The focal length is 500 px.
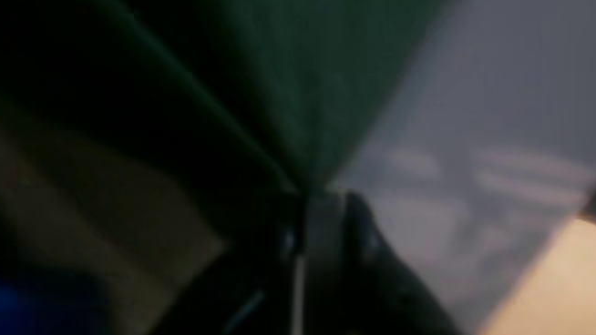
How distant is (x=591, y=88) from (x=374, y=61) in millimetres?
137

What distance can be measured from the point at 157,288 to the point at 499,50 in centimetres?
19.9

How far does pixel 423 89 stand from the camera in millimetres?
240

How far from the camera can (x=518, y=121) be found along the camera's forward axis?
0.848ft

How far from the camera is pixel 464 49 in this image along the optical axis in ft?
0.80

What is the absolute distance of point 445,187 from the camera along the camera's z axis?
25.1cm

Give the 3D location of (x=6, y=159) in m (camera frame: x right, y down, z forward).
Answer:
(-0.110, -0.002, 0.193)

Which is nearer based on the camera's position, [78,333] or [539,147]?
[78,333]

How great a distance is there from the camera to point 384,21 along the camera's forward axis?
21.5cm

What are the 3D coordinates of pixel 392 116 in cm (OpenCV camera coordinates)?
(4.5, -2.4, 23.8)

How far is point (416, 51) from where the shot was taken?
232mm

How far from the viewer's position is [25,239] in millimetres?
198

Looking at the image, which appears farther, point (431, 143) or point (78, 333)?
point (431, 143)

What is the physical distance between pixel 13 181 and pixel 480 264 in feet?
0.74

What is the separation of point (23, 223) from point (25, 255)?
1.3 cm

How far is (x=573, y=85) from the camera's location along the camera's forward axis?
0.868 ft

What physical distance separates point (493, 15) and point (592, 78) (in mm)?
72

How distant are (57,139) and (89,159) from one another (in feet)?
0.04

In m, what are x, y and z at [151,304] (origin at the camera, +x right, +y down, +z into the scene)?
(-0.064, 0.061, 0.214)

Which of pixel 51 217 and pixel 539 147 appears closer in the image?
pixel 51 217

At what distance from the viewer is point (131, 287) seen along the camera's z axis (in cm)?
21.2
